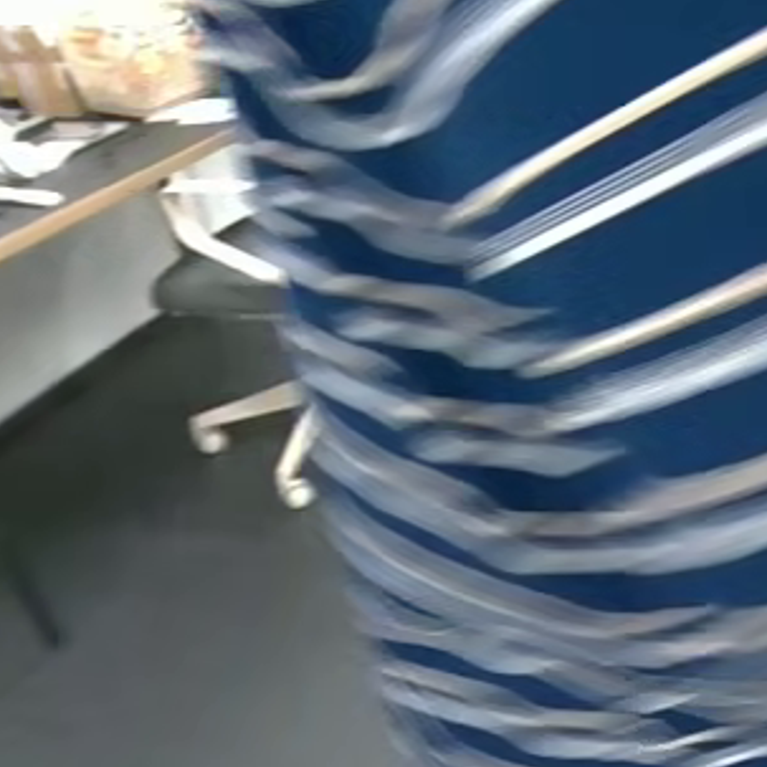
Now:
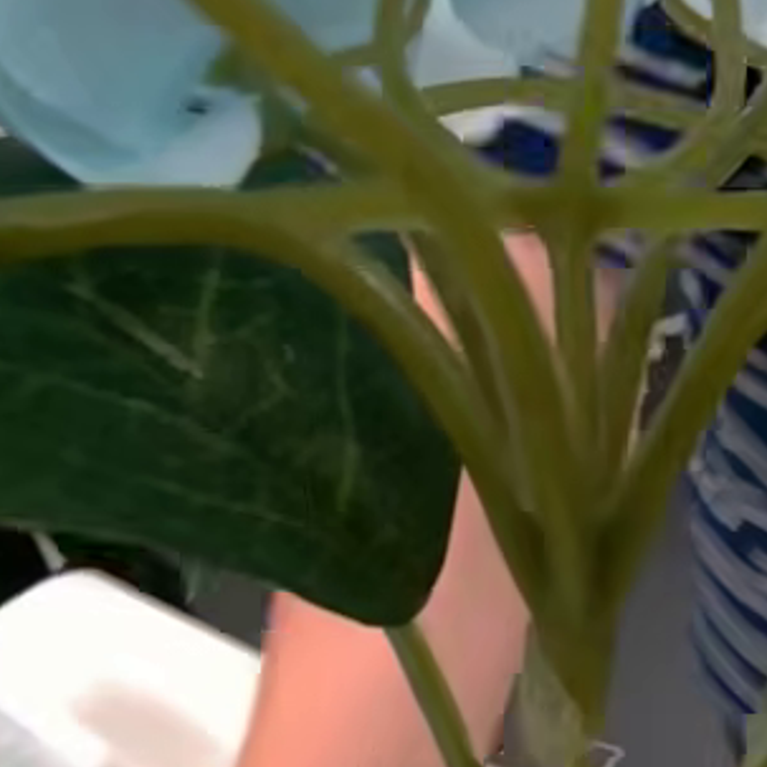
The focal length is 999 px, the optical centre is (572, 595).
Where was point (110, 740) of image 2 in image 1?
out of view
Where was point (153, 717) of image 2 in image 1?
out of view
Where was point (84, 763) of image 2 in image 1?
out of view
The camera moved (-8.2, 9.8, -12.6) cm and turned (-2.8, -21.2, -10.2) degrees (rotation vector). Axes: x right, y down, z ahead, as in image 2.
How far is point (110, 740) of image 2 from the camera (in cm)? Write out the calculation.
Match in image 1: out of view, so can't triangulate
Depth: about 77.6 cm
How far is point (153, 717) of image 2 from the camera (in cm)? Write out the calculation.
Match in image 1: out of view, so can't triangulate
Depth: about 79.1 cm
